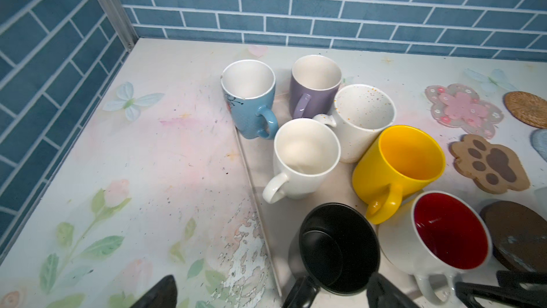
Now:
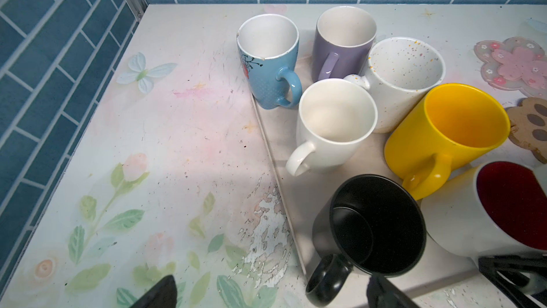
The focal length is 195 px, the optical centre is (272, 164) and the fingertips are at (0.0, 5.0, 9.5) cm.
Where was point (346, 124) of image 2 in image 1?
[315, 158]
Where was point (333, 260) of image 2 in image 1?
[303, 282]
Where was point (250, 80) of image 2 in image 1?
[233, 114]
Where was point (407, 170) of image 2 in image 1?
[370, 196]
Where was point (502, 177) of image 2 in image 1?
[434, 206]
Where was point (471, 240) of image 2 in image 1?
[421, 260]
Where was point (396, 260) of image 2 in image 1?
[358, 280]
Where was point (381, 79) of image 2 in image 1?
[344, 119]
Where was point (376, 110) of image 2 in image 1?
[339, 147]
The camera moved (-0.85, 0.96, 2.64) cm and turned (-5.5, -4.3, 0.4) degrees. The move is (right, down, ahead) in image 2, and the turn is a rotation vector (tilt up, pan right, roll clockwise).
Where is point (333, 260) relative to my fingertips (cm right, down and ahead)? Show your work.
Same point in image 1: (303, 282)
Lens distortion: small
Corrected for the turn = (303, 282) rotated by (5.5, 4.3, -0.4) degrees = (317, 259)
Shift in x = 317 - 333 = -16 px
Pixels from centre = 317 - 272 = 45 px
Depth = (focal length × move right - pixels from centre × move ahead) / shift = (195 × (-0.85) - 45 × 2.64) / (-16) = (-165.75 - 118.8) / (-16) = -284.55 / (-16) = 17.8 cm
Right of the camera ≈ 5.6 cm
Down from the camera ≈ 8.1 cm
From the fingertips = (right, down, depth) - fingertips = (5.6, 8.1, 17.8) - (0.0, 5.0, 9.5) = (5.6, 3.1, 8.3) cm
Between the fingers? no
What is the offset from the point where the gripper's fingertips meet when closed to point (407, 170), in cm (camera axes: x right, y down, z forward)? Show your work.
Same point in image 1: (370, 196)
Lens distortion: small
Corrected for the turn = (370, 196) rotated by (5.5, 4.3, -0.4) degrees = (388, 177)
Shift in x = 388 - 407 = -19 px
Pixels from centre = 388 - 272 = 116 px
Depth = (focal length × move right - pixels from centre × move ahead) / shift = (195 × (-0.85) - 116 × 2.64) / (-19) = (-165.75 - 306.24) / (-19) = -471.99 / (-19) = 24.8 cm
Right of the camera ≈ 17.2 cm
Down from the camera ≈ 0.6 cm
From the fingertips = (right, down, depth) - fingertips = (17.2, 0.6, 24.8) - (0.0, 5.0, 9.5) = (17.2, -4.4, 15.3) cm
Between the fingers? no
